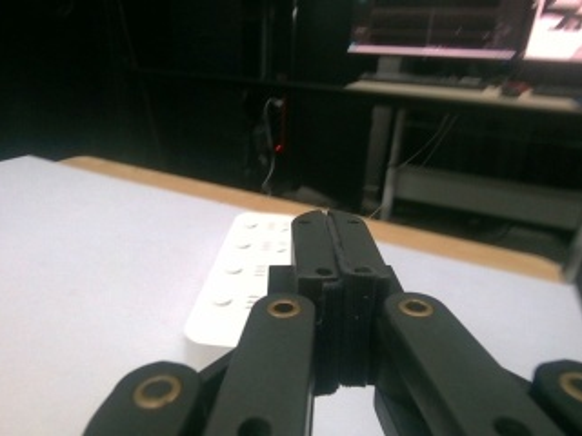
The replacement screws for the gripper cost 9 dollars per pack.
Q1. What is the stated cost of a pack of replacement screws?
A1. A pack of replacement screws costs 9 dollars.

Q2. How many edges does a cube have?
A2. A cube has twelve edges.

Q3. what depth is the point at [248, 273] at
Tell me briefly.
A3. 0.32 metres or so.

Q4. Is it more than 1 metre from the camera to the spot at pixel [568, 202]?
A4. yep

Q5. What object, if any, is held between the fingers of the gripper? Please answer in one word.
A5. Nothing

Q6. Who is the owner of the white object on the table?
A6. The photo cannot show that.

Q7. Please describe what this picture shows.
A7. The picture shows a black robotic gripper above a pale tabletop, with a white object bearing rows of small raised bumps behind it and computer monitors in the dark background.

